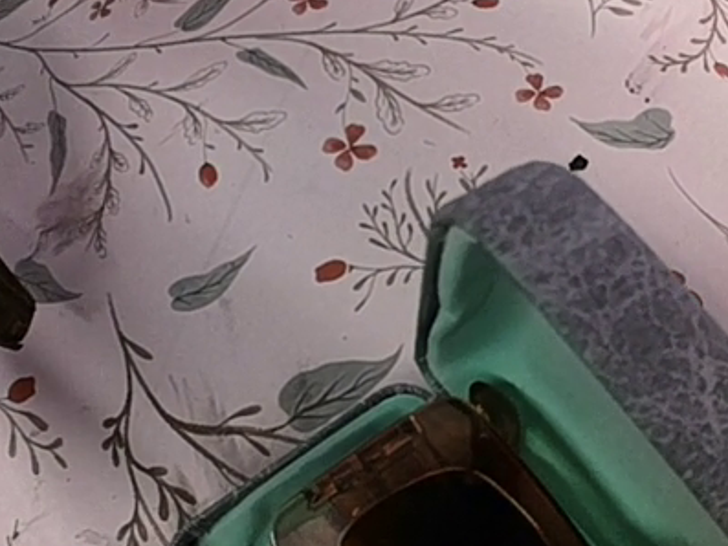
Depth of the spot at (296, 77) from the viewer? Answer in inches.
Answer: 7.2
How far away does the spot at (415, 61) sit from the point where this was shot? Answer in inches.
Answer: 6.9
Say whether the spot at (125, 180) sits closer to the lens than the spot at (580, 149) does. Answer yes or no.
Answer: No.
If you measured from the camera, would the spot at (72, 545) or the spot at (52, 52) be closer?
Answer: spot at (72, 545)
Estimate the real-world distance between the spot at (125, 180) and the spot at (415, 61). Answer in inches.
Answer: 3.7
The spot at (308, 444) — depth? Answer in inches.
Answer: 5.5
how far away is the spot at (580, 149) from the spot at (52, 52)
Answer in inches.
Answer: 7.7
